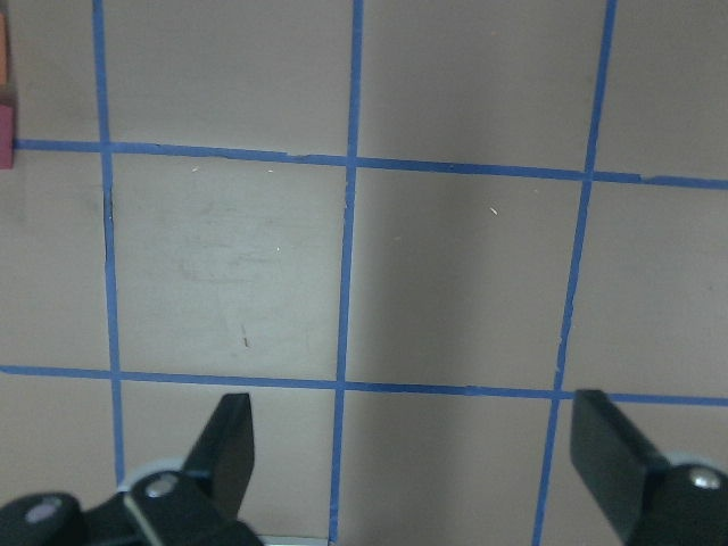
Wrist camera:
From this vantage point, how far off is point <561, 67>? Roughly 51.3 cm from the viewpoint.
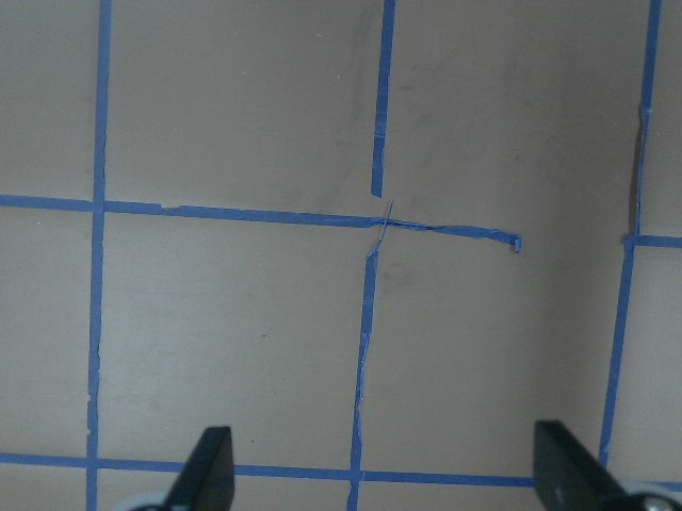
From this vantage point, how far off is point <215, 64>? Roughly 42.5 cm from the viewpoint.
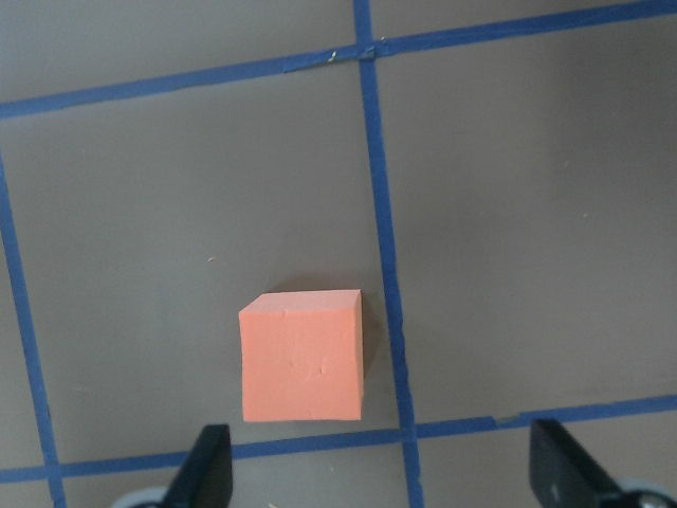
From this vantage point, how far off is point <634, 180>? Roughly 29.2 cm from the viewpoint.
